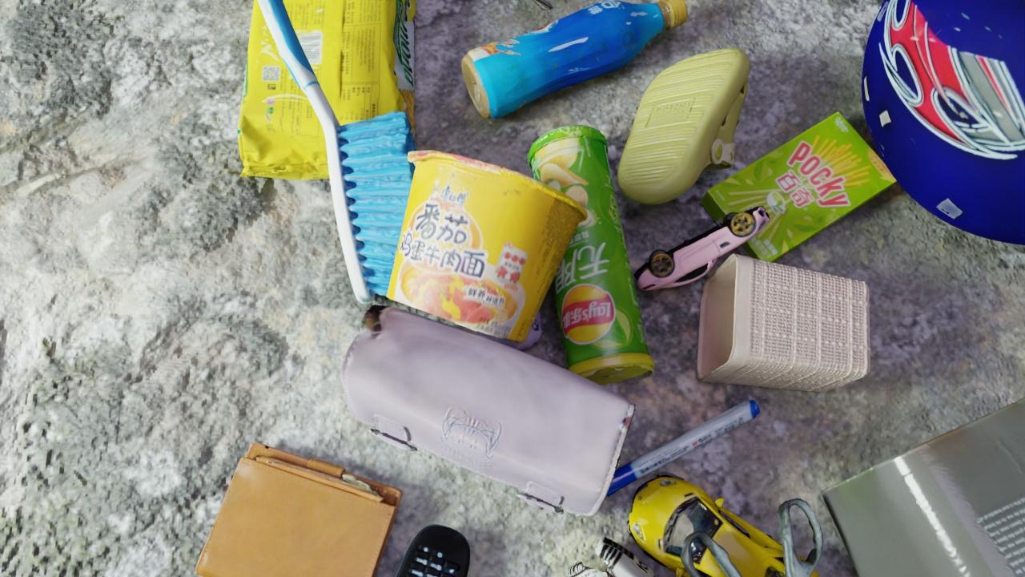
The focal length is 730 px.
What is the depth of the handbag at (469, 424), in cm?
54.1
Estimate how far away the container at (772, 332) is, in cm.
59.4
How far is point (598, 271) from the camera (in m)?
0.58
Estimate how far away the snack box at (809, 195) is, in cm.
66.6
